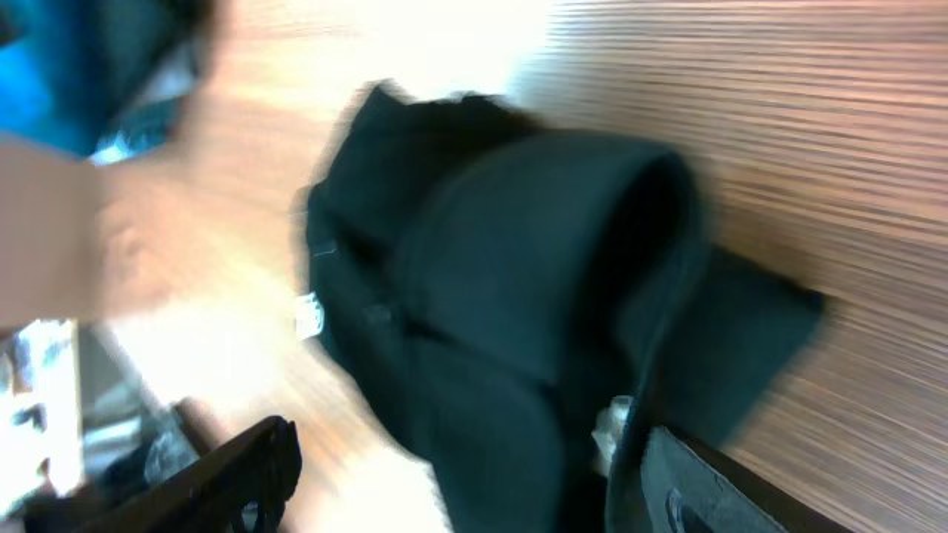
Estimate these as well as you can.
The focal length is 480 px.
<question>Gripper needs to go left or right to reach the black cloth near column 531, row 290?</question>
<answer>right</answer>
<question>Along the approach direction, how far must the gripper still advance to reach the black cloth near column 531, row 290? Give it in metres.</question>
<answer>0.052 metres</answer>
